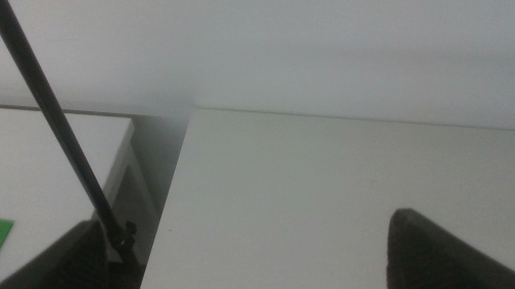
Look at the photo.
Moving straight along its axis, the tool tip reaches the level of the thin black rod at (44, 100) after 311 mm.
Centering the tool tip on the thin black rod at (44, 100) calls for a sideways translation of 181 mm to the left.
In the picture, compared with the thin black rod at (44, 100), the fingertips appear lower.
